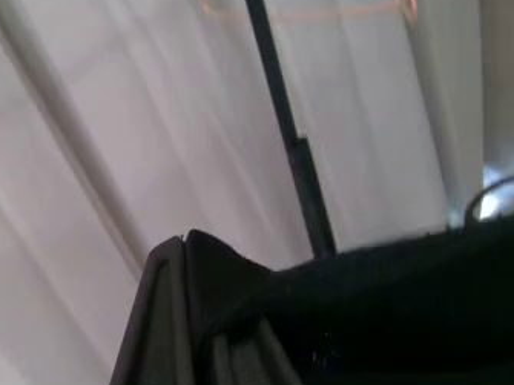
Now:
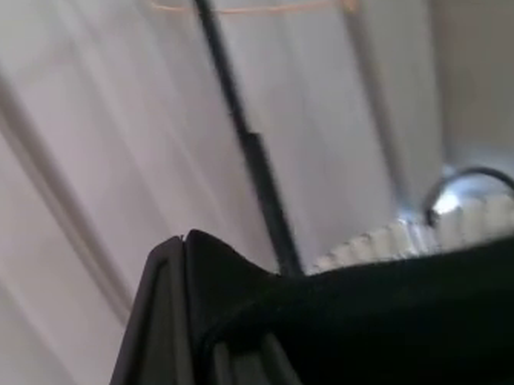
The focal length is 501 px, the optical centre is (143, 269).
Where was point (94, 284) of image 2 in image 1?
[131, 276]
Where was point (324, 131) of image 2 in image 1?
[365, 131]
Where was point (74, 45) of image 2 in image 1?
[122, 41]
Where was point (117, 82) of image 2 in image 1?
[162, 78]
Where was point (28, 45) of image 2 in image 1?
[78, 41]
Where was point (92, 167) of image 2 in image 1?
[135, 162]
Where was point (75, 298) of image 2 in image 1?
[113, 289]
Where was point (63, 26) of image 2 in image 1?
[113, 23]
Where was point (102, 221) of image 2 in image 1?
[141, 215]
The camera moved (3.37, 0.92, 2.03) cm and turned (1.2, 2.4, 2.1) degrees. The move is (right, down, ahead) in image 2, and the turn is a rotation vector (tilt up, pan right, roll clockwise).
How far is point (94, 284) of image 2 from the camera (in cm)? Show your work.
Match in image 1: (131, 276)
Lens distortion: small
Corrected for the turn = (131, 276) rotated by (-1.2, -2.4, -2.1) degrees = (110, 287)
Disparity in x = 110 - 94 = 16 px
Pixels from centre = 110 - 143 = -33 px
Depth = (focal length * move right - pixels from centre * move ahead) / disparity = (501 * 3.37 - (-33) * 2.03) / 16 = (1688.37 - (-66.99)) / 16 = 1755.36 / 16 = 109.7 cm
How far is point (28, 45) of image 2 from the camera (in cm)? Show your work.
Match in image 1: (78, 41)
Lens distortion: small
Corrected for the turn = (78, 41) rotated by (-1.2, -2.4, -2.1) degrees = (49, 55)
Disparity in x = 49 - 28 = 21 px
Pixels from centre = 49 - 143 = -94 px
Depth = (focal length * move right - pixels from centre * move ahead) / disparity = (501 * 3.37 - (-94) * 2.03) / 21 = (1688.37 - (-190.82)) / 21 = 1879.19 / 21 = 89.5 cm
